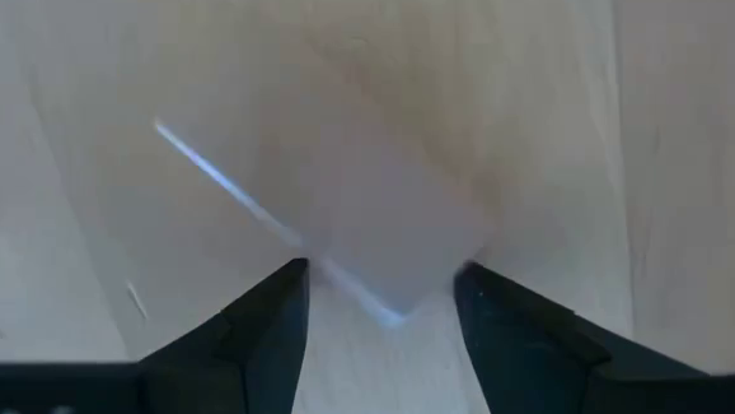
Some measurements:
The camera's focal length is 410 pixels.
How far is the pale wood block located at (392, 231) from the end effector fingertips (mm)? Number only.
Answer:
14
